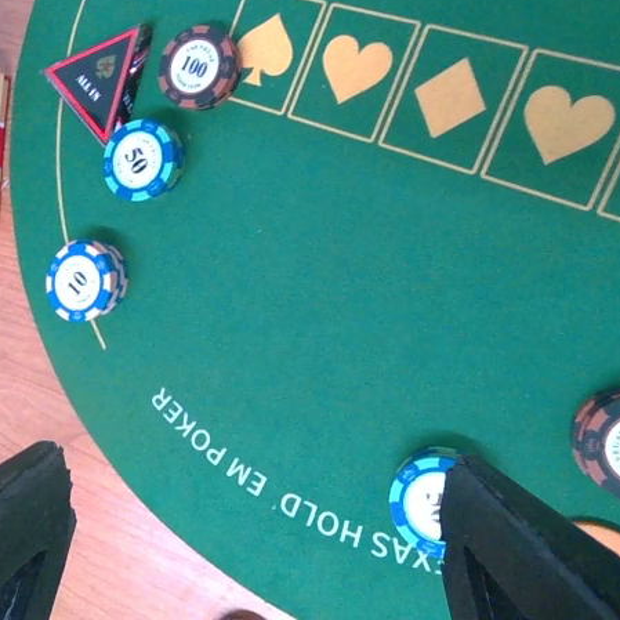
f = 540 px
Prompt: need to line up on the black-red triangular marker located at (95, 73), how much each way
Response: left 89 mm and up 50 mm

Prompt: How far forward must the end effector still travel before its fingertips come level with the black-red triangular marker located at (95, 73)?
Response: 230 mm

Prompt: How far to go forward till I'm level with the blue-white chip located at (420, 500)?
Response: 87 mm

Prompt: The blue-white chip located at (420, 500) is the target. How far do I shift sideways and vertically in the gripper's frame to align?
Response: right 64 mm and down 98 mm

